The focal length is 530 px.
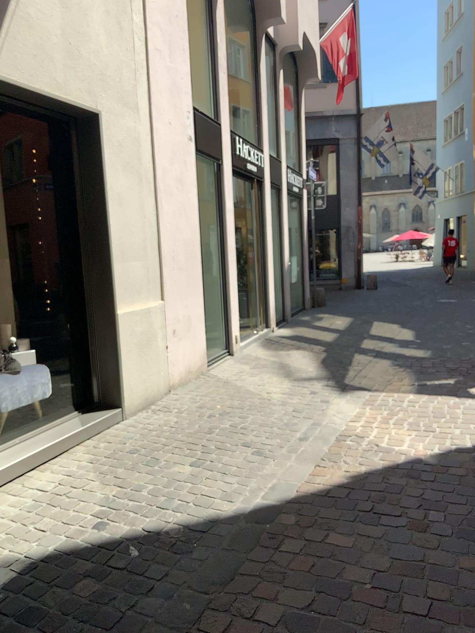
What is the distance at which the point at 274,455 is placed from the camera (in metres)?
3.38

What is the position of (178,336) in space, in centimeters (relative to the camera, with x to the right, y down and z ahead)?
(-56, 20, 493)

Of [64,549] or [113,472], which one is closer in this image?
[64,549]

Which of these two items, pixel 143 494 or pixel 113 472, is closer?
pixel 143 494

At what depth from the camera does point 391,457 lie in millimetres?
3301

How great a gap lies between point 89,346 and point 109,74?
2.09 m

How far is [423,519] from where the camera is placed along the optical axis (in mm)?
2549

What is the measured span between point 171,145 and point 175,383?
2.21 meters

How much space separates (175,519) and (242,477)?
0.55 m

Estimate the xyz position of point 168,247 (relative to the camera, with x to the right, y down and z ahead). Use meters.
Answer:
(-0.64, -0.61, 4.86)

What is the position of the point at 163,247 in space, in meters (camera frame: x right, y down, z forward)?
(-0.68, -0.61, 4.79)

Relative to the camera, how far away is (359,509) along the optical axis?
8.77ft

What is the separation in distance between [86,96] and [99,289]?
4.54 feet

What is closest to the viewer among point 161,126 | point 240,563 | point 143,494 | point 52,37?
point 240,563

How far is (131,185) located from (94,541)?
289cm

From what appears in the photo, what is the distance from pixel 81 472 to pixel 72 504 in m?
0.40

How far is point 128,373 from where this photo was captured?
4344 millimetres

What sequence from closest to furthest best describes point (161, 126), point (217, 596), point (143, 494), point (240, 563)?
point (217, 596) → point (240, 563) → point (143, 494) → point (161, 126)

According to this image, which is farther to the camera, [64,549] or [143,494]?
[143,494]

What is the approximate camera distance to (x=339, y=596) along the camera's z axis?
2.04 meters

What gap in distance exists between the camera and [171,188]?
16.4ft

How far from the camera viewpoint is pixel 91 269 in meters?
4.00

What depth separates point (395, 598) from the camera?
200cm
